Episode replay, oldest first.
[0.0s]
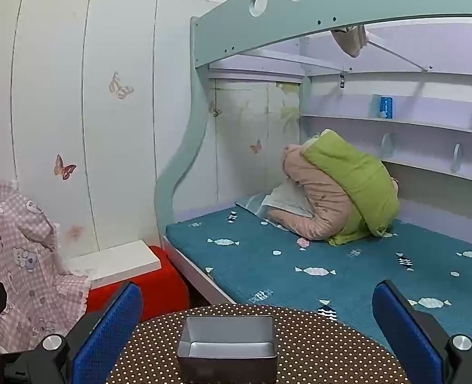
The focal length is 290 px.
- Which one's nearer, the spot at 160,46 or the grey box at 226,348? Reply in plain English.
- The grey box at 226,348, I think.
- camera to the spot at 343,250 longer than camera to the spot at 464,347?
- yes
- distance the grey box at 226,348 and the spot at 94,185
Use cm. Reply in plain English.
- About 124.5 centimeters, straight-line.
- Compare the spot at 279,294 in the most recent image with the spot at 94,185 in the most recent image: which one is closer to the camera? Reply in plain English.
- The spot at 279,294 in the most recent image is the nearer one.
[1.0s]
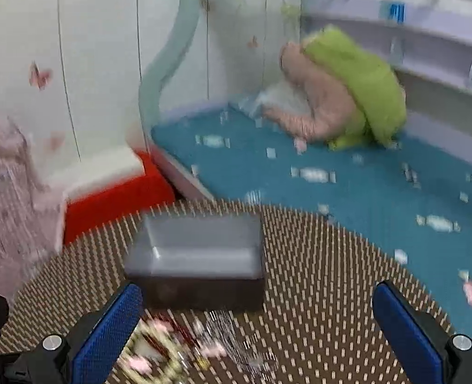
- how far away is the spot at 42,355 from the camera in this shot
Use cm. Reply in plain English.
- That's 5.6 centimeters.
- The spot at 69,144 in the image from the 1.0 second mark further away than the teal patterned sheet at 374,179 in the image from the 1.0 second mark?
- yes
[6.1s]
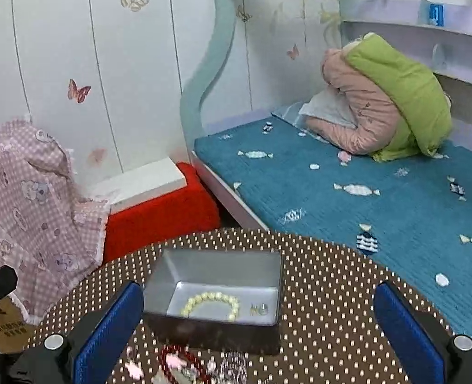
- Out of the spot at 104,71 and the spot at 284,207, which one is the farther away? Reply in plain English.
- The farther one is the spot at 104,71.
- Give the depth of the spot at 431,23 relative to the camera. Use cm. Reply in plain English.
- Close to 99.7 centimeters.
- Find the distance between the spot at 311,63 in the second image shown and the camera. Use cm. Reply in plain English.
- About 120.1 centimeters from the camera.
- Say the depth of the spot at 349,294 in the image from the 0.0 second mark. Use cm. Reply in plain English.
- Roughly 96.0 centimeters from the viewpoint.
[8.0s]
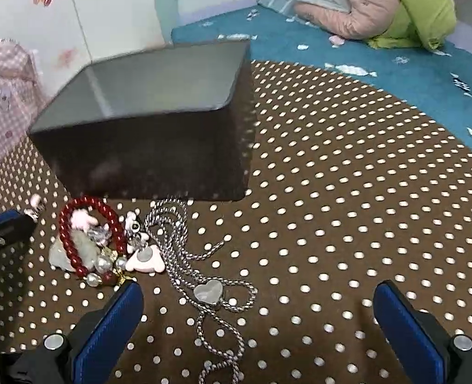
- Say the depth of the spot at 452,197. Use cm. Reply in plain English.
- Close to 15.4 centimeters.
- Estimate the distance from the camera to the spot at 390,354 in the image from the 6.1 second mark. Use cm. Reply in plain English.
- Somewhere near 23.3 centimeters.
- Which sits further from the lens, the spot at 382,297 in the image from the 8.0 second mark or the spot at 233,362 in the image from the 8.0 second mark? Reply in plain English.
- That's the spot at 233,362 in the image from the 8.0 second mark.
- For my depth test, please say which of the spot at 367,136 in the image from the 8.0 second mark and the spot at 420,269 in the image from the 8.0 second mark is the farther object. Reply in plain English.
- The spot at 367,136 in the image from the 8.0 second mark is further.
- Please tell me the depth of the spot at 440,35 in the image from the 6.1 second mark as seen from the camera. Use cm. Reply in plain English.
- I'd estimate 100.8 centimeters.
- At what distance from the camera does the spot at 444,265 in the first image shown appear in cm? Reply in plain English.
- 102.7 centimeters or so.
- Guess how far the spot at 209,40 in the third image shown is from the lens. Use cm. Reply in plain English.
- I'd say 133.9 centimeters.
